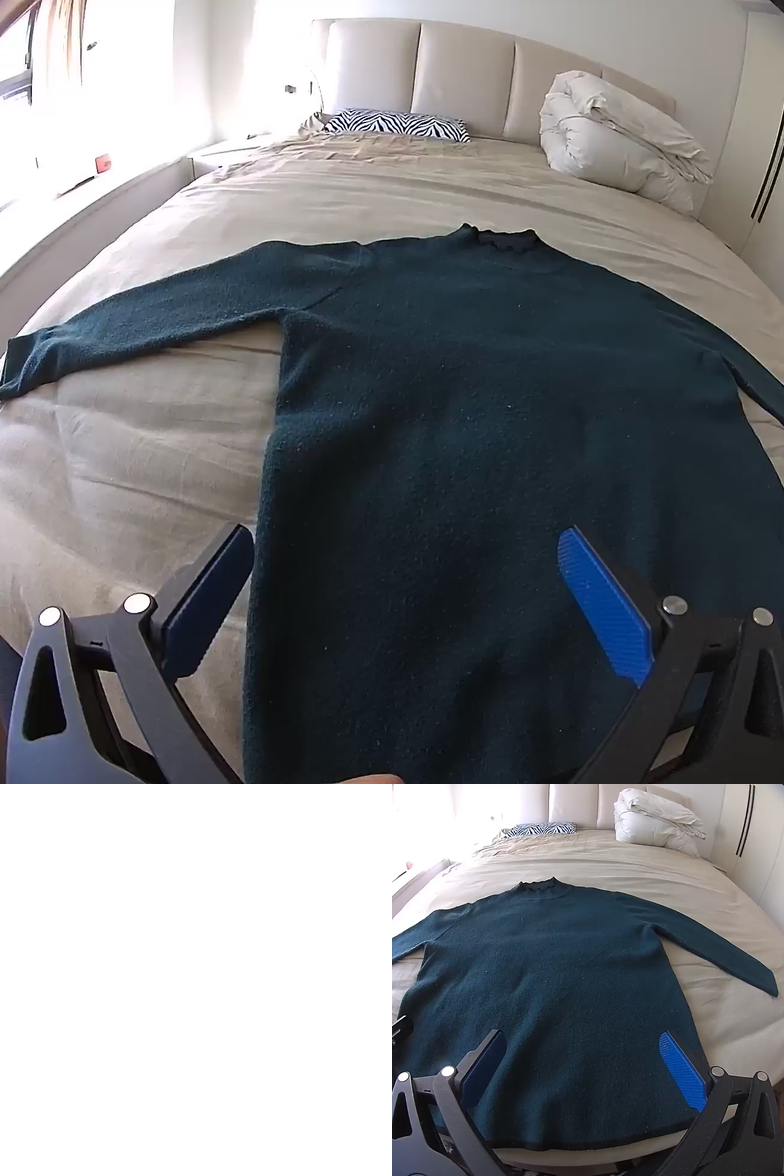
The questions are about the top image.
> Is the dark green long-sleeved sweater at pixel (495, 387) more in the foreground than the rolled white duvet at pixel (616, 133)?
(1) No
(2) Yes
(2)
> please estimate depth for the zebra-print pillow at pixel (399, 126)
(1) 128.9 cm
(2) 64.1 cm
(3) 31.9 cm
(1)
> Out of point (406, 396) and point (446, 555), which one is the farther away?
(1) point (406, 396)
(2) point (446, 555)
(1)
> When you look at this picture and think about how far things are from the camera, which would you say is nearer, point (114, 376) or the bed at pixel (103, 459)?
(1) the bed at pixel (103, 459)
(2) point (114, 376)
(1)
> I'd like the distance from the camera to point (192, 314).
(1) 98.9 cm
(2) 54.9 cm
(3) 30.5 cm
(4) 16.9 cm
(3)
> Tell me: point (189, 139) or point (416, 354), which is nearer the camera?
(1) point (416, 354)
(2) point (189, 139)
(1)
> What's the depth of point (571, 378) in this frame?
(1) 57.9 cm
(2) 26.4 cm
(2)
